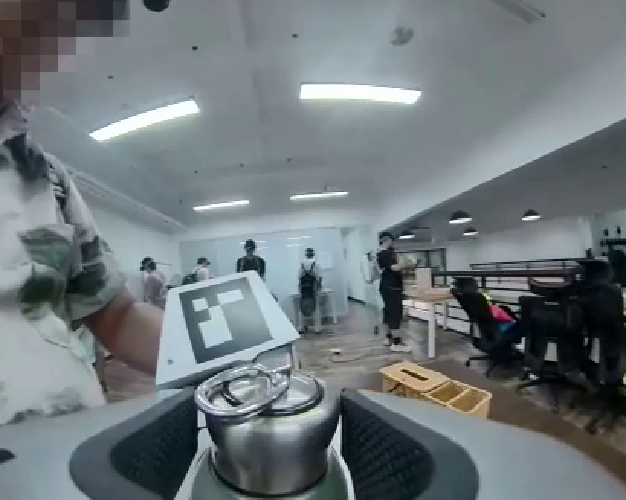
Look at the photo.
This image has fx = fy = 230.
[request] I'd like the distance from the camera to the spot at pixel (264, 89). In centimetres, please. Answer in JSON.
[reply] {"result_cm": 282.8}
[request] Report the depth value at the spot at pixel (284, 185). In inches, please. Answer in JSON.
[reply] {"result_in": 229.5}
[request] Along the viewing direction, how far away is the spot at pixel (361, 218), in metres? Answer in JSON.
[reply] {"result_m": 6.238}
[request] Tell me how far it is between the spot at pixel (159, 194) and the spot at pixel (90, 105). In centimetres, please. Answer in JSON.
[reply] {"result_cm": 292.7}
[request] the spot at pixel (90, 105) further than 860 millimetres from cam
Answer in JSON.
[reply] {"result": true}
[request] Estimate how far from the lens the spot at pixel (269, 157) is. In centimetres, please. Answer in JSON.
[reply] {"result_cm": 465.8}
